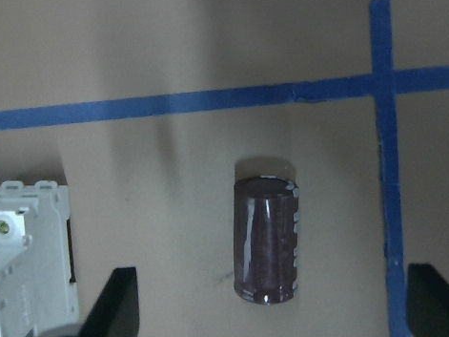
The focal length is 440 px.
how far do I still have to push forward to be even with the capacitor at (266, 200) 3.6 cm
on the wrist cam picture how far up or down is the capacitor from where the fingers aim up by 1.7 cm
